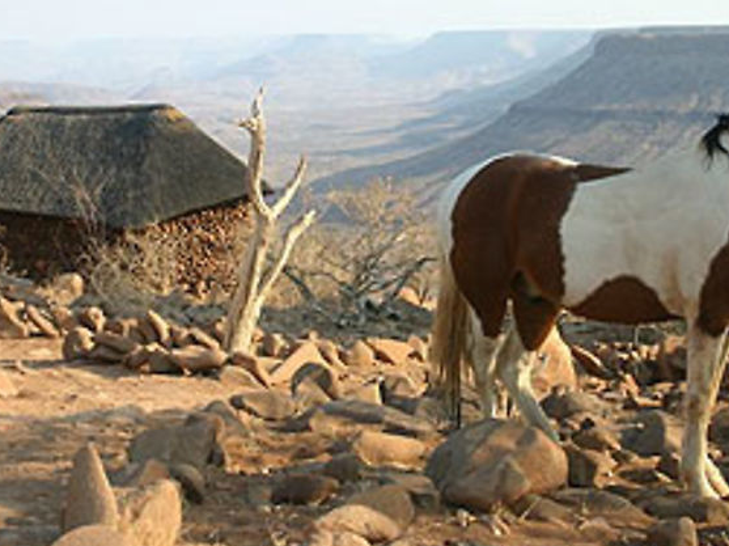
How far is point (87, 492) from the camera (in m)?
4.24
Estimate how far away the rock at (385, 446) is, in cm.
594.9
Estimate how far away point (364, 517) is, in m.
4.63
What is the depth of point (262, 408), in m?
7.03
